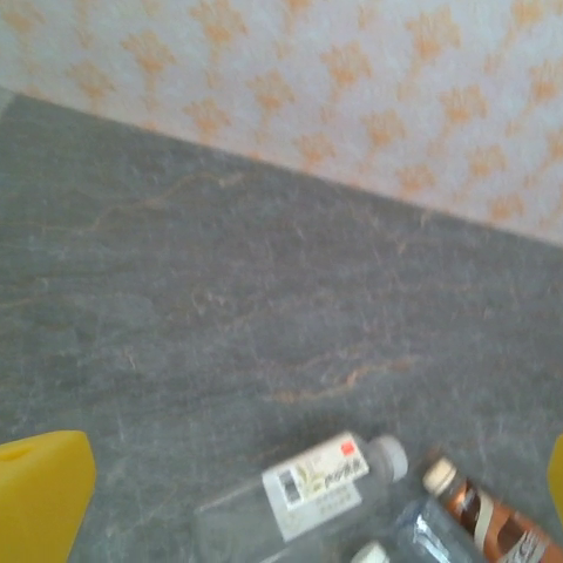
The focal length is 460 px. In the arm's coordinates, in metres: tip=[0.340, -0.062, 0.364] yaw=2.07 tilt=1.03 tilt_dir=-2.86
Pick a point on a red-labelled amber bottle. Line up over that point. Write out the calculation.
Red-labelled amber bottle: pixel (506, 536)
Going straight down, the gripper lands at: (188, 534)
Gap right in the image ~ 0.271 m
Gap up in the image ~ -0.002 m
Image right, in the arm's axes = (cos(yaw), sin(yaw)) = (cos(2.07), sin(2.07)) = (-0.479, 0.878)
Image up, in the arm's axes = (-sin(yaw), cos(yaw)) = (-0.878, -0.479)
Move = gap right * image right + gap up * image up = 0.271 * (-0.479, 0.878) + (-0.002) * (-0.878, -0.479) = (-0.128, 0.239) m
New position = tip + move = (0.340, -0.062) + (-0.128, 0.239) = (0.212, 0.177) m
Length of the move = sqrt((-0.128)**2 + 0.239**2) = 0.271 m
Lined up to begin with (within 0.02 m)? 0.271 >= 0.02, so no
